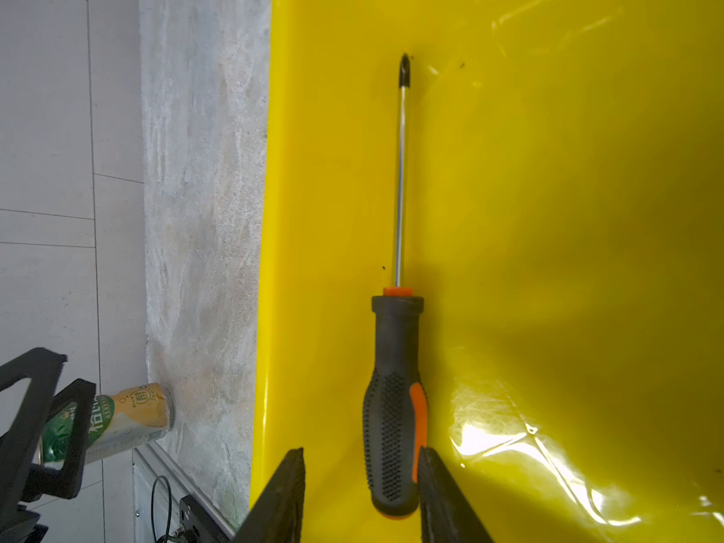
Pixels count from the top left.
[INFO] the screwdriver @ (396, 375) depth (from camera): 12.4 cm.
[INFO] depth reading for the bin @ (600, 211): 10.3 cm.
[INFO] the surface at (698, 512) camera distance: 9.1 cm.
